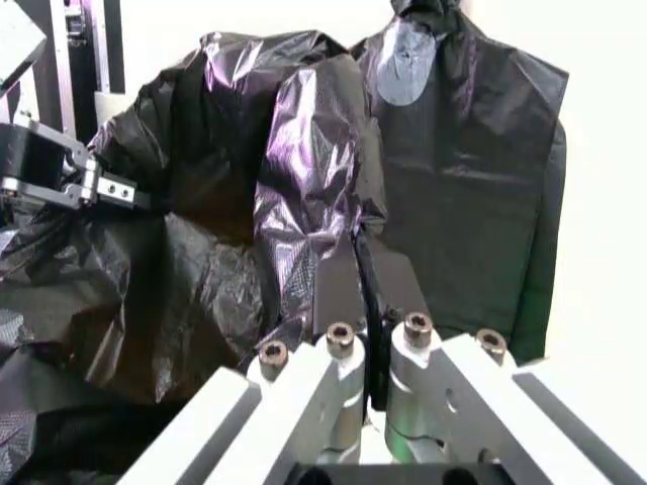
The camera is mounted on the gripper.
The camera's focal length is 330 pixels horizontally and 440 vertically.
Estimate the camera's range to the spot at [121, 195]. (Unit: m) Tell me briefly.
The spot at [121, 195] appears at a camera distance of 0.258m.

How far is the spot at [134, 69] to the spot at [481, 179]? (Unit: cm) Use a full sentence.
The straight-line distance between the spot at [134, 69] and the spot at [481, 179] is 63.9cm.

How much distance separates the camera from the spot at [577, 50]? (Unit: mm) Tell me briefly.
The camera is separated from the spot at [577, 50] by 308mm.

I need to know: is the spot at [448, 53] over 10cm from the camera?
Yes.

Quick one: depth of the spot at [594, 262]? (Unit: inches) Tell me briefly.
The spot at [594, 262] sits 12.6in from the camera.

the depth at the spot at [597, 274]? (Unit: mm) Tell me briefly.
The spot at [597, 274] is at a depth of 319mm.

